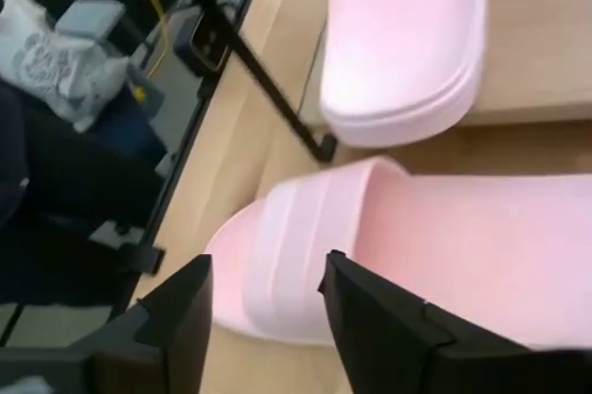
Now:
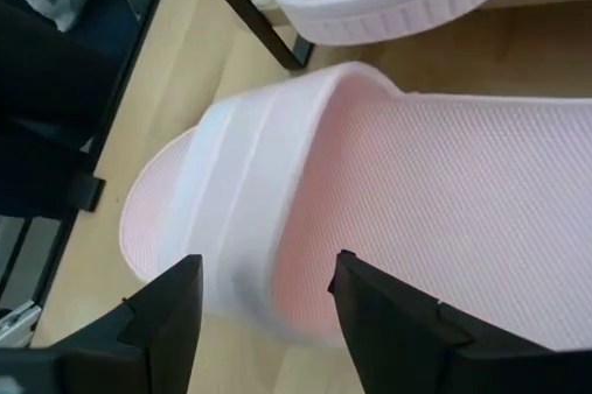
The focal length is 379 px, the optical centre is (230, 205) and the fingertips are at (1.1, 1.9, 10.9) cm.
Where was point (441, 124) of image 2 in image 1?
[439, 195]
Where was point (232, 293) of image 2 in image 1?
[317, 322]
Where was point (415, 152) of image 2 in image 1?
[423, 216]
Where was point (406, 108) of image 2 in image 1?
[414, 186]
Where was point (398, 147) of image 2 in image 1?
[412, 213]
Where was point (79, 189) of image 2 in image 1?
[142, 257]
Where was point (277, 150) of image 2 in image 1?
[338, 212]
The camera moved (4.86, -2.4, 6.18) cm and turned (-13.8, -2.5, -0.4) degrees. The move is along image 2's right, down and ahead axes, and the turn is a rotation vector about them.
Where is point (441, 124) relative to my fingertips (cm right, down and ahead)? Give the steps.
Same point in image 1: (439, 195)
Lens distortion: small
Corrected for the turn = (439, 195) rotated by (13.8, 2.5, 0.4) degrees = (470, 101)
Disparity in x = 470 - 441 = 29 px
Pixels from centre = 470 - 230 = 240 px
Depth = (focal length × move right - pixels from centre × move ahead) / disparity = (379 × 4.86 - 240 × 6.18) / 29 = (1841.94 - 1483.2) / 29 = 358.74 / 29 = 12.4 cm
Right of the camera = (x - centre x) × depth / focal length = (441 - 230) × 12.4 / 379 = 6.9 cm
Down from the camera = (y - centre y) × depth / focal length = (124 - 205) × 12.4 / 379 = -2.7 cm
Offset = (right, down, depth) - fingertips = (6.9, -2.7, 12.4) - (1.1, 1.9, 10.9) = (5.8, -4.6, 1.5) cm
Between the fingers? no
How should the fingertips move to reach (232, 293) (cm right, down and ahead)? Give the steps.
Same point in image 1: (317, 322)
Lens distortion: small
Corrected for the turn = (317, 322) rotated by (13.8, 2.5, 0.4) degrees = (330, 229)
Disparity in x = 330 - 232 = 98 px
Pixels from centre = 330 - 230 = 100 px
Depth = (focal length × move right - pixels from centre × move ahead) / disparity = (379 × 4.86 - 100 × 6.18) / 98 = (1841.94 - 618) / 98 = 1223.94 / 98 = 12.5 cm
Right of the camera = (x - centre x) × depth / focal length = (232 - 230) × 12.5 / 379 = 0.1 cm
Down from the camera = (y - centre y) × depth / focal length = (293 - 205) × 12.5 / 379 = 2.9 cm
Offset = (right, down, depth) - fingertips = (0.1, 2.9, 12.5) - (1.1, 1.9, 10.9) = (-1.0, 1.0, 1.6) cm
Between the fingers? maybe
